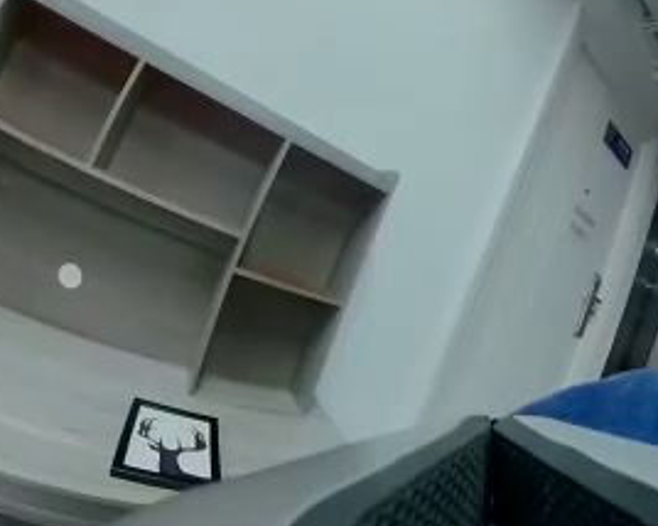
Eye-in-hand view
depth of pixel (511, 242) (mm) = 1225
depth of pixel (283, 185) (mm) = 918
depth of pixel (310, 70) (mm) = 877
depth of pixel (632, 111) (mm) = 1360
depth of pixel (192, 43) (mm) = 786
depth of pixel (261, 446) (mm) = 704
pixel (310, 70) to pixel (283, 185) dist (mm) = 285
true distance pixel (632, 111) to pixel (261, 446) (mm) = 2084
